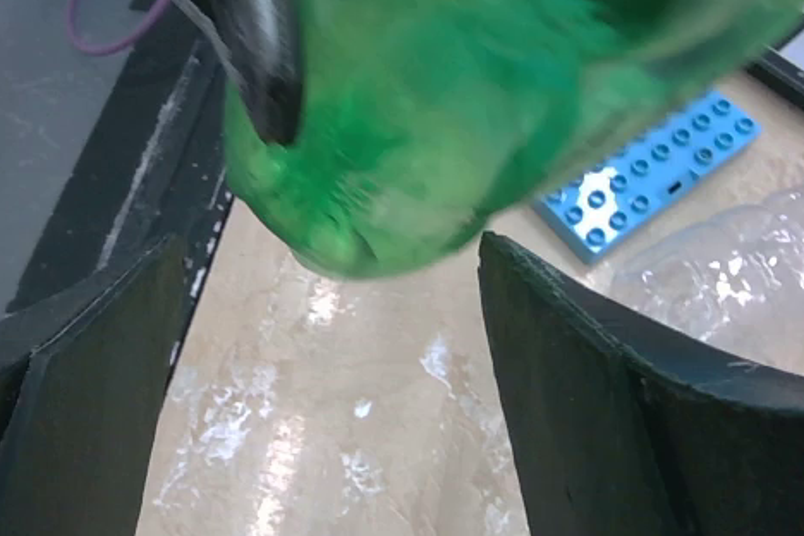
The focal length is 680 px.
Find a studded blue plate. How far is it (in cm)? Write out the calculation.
Location: (636, 184)
Endpoints: (560, 236), (736, 107)
Span in the image = √((736 - 560)² + (236 - 107)²) = 218 px
Physical span ≈ 12.9 cm
Distance = focal length × physical span / span in the image = 680 × 12.9 / 218 = 40.2 cm
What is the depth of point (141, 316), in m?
0.120
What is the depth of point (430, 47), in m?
0.080
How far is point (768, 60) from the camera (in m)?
0.394
